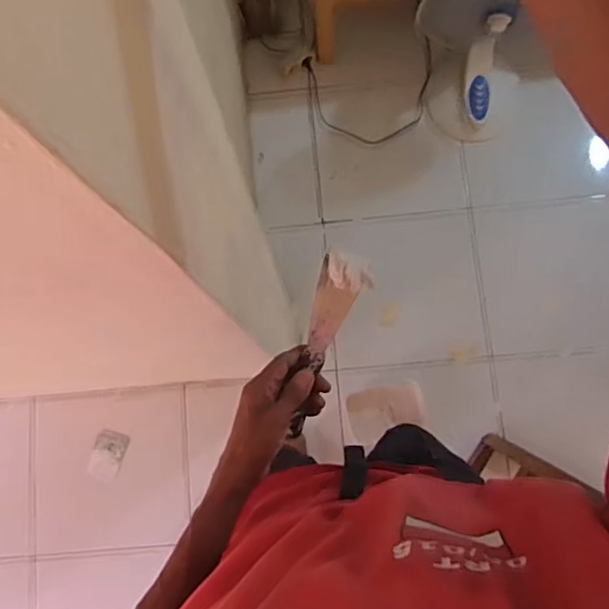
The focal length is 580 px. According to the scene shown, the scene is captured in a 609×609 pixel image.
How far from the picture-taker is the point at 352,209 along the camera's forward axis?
159.6cm

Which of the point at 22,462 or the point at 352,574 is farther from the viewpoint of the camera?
the point at 22,462

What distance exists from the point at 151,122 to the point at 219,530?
35.1 centimetres

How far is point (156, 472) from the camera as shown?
4.859 ft

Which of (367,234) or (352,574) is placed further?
(367,234)

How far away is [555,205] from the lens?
1.38m

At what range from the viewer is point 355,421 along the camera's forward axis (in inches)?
56.74

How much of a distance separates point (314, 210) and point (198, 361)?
1.727 ft

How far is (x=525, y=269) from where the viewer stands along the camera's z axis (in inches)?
57.56

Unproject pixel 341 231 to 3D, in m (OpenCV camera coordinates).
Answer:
(0.102, -0.201, 1.582)

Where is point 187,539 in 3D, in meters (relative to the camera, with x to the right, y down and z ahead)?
(-0.100, 0.202, 0.495)

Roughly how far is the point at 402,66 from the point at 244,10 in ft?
1.51

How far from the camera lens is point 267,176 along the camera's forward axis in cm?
162.2

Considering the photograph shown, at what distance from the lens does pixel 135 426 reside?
1497 mm

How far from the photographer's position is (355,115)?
164.3cm

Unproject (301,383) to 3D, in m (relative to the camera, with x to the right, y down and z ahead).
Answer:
(-0.003, 0.079, 0.575)

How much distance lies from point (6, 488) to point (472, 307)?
51.63 inches

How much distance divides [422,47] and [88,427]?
4.499ft

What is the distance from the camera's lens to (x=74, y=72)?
0.22m

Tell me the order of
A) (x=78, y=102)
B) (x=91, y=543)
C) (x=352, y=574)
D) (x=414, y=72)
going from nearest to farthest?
(x=78, y=102), (x=352, y=574), (x=91, y=543), (x=414, y=72)

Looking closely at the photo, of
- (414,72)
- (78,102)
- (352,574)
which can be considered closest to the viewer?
(78,102)

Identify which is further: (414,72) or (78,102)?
(414,72)

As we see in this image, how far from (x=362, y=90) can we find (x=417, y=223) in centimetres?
41.4
